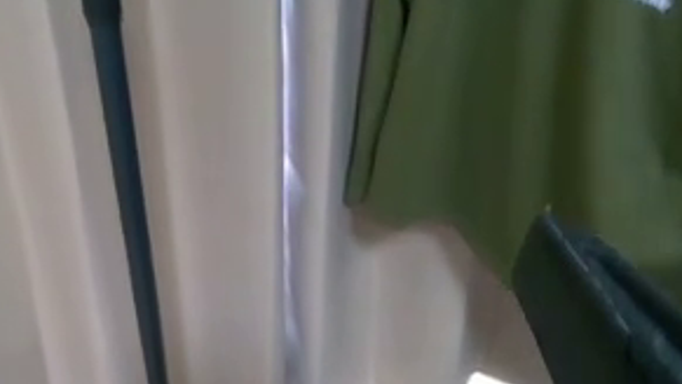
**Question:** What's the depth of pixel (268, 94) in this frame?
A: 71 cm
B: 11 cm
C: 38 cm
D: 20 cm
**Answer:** A

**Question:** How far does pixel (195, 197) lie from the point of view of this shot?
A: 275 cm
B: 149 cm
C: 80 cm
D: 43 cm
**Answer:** C

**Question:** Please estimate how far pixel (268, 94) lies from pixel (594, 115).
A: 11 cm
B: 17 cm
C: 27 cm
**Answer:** C

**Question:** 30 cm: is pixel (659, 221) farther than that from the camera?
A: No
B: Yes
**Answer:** B

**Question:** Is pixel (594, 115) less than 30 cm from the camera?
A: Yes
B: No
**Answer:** B

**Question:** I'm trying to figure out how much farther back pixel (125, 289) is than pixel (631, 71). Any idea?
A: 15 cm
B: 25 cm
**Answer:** B

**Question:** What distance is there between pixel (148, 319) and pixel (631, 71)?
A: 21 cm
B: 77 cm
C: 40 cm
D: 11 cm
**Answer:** C

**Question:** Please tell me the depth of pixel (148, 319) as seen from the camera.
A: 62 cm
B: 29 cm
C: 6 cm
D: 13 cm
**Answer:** A

